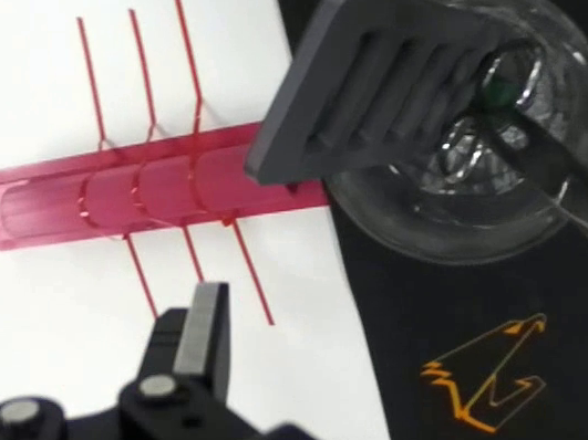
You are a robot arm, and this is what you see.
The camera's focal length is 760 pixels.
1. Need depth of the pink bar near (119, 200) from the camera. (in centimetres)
36 centimetres.
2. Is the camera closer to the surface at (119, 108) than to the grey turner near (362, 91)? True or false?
False.
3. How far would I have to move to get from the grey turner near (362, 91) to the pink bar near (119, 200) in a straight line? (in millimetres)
201 millimetres.
